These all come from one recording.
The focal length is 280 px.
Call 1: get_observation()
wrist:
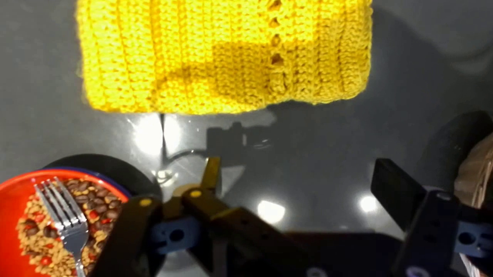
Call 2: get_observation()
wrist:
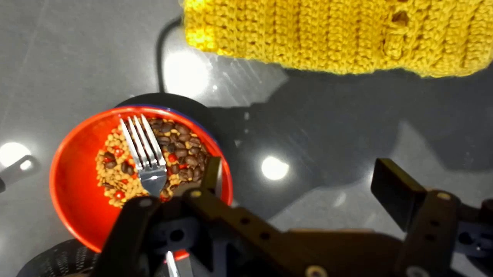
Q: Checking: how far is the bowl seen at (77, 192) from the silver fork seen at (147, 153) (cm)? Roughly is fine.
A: The actual distance between the bowl seen at (77, 192) and the silver fork seen at (147, 153) is close to 7 cm.
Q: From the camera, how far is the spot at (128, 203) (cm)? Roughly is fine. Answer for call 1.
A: The spot at (128, 203) lies at roughly 11 cm from the camera.
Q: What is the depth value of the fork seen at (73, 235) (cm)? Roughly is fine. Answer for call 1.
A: The depth of the fork seen at (73, 235) is 26 cm.
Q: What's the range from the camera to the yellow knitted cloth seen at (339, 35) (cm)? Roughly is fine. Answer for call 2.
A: From where the picture was taken, the yellow knitted cloth seen at (339, 35) is about 23 cm away.
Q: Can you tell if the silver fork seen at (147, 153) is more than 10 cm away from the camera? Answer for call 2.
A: Yes
